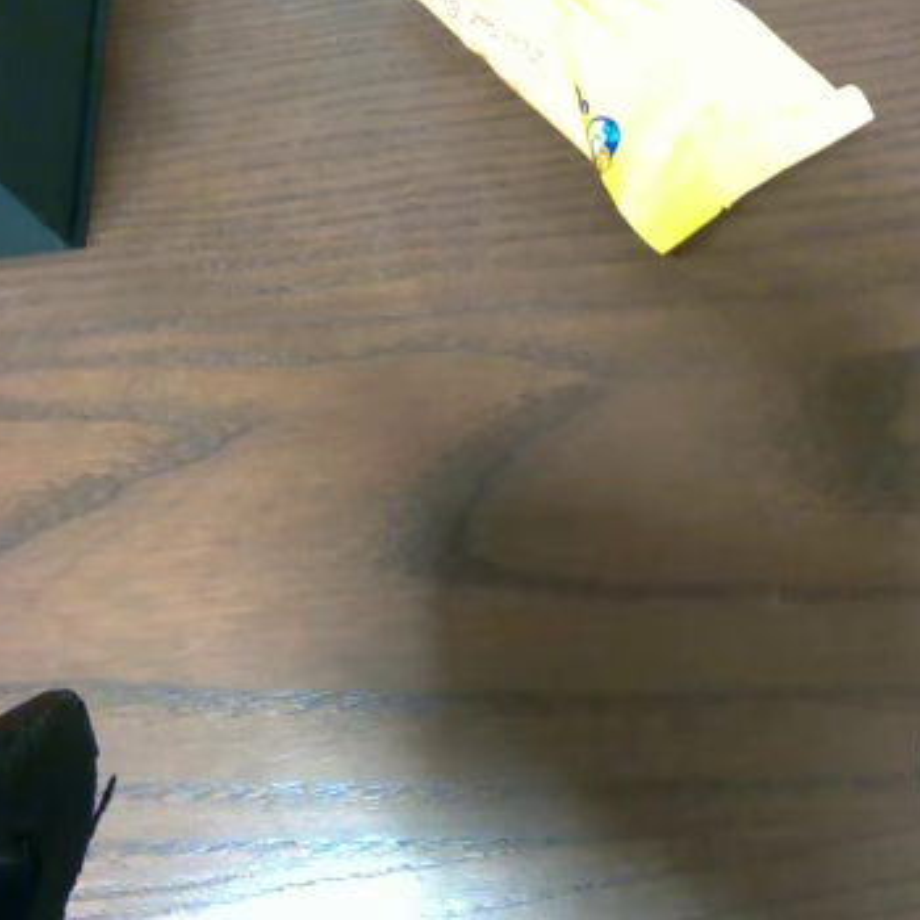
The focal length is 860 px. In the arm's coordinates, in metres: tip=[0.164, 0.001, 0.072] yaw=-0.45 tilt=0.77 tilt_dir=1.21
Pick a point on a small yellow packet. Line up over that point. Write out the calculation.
Small yellow packet: at (637, 53)
Where the gripper would land: (532, 750)
Offset right in the picture ≈ 0.026 m
Offset up in the picture ≈ 0.147 m
Picture right, in the arm's axes = (cos(yaw), sin(yaw)) = (cos(-0.45), sin(-0.45)) = (0.900, -0.435)
Picture up, in the arm's axes = (-sin(yaw), cos(yaw)) = (0.435, 0.900)
Move = offset right × picture right + offset up × picture up = 0.026 × (0.900, -0.435) + 0.147 × (0.435, 0.900) = (0.087, 0.121) m
Target = tip + move = (0.164, 0.001) + (0.087, 0.121) = (0.251, 0.122) m
Distance to move = √(0.087² + 0.121²) = 0.149 m
Already lined up (within 0.02 m)? 0.149 ≥ 0.02, so no
